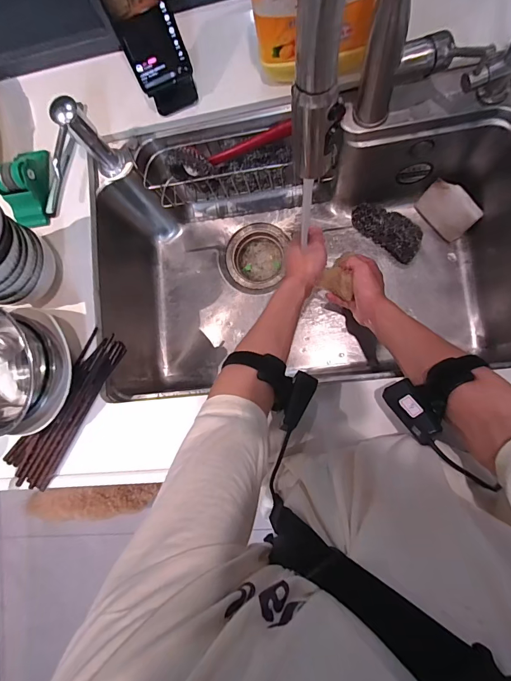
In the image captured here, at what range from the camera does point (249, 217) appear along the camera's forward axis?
0.779 m

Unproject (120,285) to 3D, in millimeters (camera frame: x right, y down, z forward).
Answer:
(-241, -98, 657)

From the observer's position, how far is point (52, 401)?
1.698 ft

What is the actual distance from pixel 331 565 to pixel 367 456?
0.152 metres

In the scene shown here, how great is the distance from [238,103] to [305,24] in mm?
395

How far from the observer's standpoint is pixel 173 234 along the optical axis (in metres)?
0.804

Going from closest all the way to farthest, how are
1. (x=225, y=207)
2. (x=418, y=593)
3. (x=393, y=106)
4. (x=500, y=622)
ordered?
(x=500, y=622), (x=418, y=593), (x=393, y=106), (x=225, y=207)

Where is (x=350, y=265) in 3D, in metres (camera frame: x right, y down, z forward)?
(0.148, -0.117, 0.581)

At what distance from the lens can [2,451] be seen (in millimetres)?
577

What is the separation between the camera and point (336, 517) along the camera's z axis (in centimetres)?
32.0

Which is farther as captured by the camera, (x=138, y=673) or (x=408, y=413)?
(x=408, y=413)

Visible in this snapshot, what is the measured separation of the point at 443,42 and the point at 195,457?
1.785 ft

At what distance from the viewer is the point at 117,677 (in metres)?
0.158

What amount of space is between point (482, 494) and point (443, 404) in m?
0.102

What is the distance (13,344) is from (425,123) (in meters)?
0.661

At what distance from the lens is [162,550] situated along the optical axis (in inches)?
9.06

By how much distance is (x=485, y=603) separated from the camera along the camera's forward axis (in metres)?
0.202

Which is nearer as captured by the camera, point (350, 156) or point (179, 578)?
point (179, 578)

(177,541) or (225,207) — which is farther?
(225,207)

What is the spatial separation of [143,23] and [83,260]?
12.64 inches

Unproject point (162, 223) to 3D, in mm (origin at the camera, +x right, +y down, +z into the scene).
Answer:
(-195, -245, 778)

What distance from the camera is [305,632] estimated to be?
7.28 inches

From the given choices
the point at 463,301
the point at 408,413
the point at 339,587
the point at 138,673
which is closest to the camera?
the point at 138,673
